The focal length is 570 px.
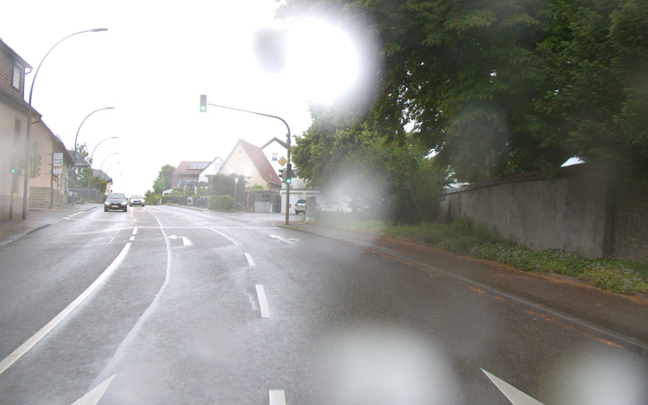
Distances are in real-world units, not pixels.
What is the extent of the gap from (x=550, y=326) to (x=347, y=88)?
15084mm

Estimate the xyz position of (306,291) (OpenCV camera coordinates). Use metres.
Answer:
(-0.28, 1.39, 9.42)

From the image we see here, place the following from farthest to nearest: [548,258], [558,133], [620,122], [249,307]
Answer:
[548,258] → [558,133] → [620,122] → [249,307]

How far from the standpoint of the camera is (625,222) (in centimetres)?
1173

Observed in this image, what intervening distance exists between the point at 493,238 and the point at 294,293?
1014 cm

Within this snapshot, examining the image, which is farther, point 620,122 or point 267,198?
point 267,198

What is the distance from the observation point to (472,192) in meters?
23.3

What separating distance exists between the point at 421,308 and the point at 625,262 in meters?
5.24

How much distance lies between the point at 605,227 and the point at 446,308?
5.87m

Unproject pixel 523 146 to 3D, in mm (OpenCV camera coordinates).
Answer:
(6020, -1602, 17238)

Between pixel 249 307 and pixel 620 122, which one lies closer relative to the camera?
pixel 249 307

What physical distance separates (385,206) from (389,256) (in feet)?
36.7

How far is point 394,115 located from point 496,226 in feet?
21.9

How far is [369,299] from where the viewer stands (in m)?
8.79

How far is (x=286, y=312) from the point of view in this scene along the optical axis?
7.78 m

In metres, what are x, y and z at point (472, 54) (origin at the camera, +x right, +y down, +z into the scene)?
(3.22, -3.07, 12.41)

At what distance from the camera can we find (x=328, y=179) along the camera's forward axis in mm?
35607

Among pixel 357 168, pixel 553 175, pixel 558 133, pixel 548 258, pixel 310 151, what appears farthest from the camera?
pixel 310 151

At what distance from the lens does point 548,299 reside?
8.38 meters

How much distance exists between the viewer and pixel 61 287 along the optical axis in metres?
9.85

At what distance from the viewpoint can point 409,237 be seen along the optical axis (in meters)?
20.2

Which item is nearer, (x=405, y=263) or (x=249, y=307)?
(x=249, y=307)

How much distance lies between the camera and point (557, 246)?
12.7 meters
